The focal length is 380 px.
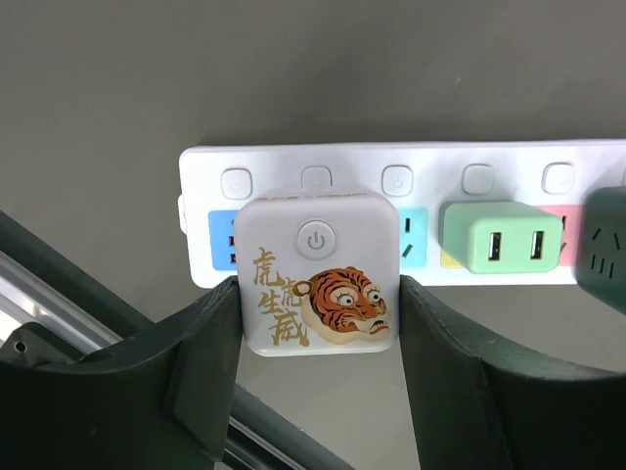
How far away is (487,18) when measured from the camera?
0.666 feet

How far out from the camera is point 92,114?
0.721ft

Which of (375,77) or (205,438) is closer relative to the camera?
(205,438)

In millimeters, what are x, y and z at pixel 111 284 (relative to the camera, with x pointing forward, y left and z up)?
(246, 134, -32)

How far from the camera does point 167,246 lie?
9.40 inches

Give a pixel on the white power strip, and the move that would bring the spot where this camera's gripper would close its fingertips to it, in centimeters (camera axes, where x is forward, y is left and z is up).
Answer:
(509, 158), offset (4.4, -9.7, 5.9)

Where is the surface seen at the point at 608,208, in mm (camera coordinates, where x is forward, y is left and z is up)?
(184, -142, 13)

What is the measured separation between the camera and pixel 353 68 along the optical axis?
0.211 meters

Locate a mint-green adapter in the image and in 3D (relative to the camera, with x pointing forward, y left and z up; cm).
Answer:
(501,236), at (17.1, -8.2, 0.0)

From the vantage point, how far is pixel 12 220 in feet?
0.789

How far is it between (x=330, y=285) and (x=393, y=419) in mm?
184

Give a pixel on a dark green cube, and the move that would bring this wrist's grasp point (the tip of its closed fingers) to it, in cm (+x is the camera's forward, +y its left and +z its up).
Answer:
[611, 246], offset (3.2, -14.0, 1.4)

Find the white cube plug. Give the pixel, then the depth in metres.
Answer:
(318, 273), 0.131 metres

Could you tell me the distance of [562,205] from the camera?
0.654 ft

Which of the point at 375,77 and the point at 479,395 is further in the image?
the point at 375,77

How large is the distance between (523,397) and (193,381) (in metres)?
0.070

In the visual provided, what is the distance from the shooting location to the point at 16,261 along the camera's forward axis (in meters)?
0.249

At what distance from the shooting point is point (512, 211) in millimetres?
177

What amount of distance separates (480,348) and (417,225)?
0.417 feet

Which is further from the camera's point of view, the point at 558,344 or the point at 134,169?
the point at 558,344

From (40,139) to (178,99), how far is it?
0.288ft
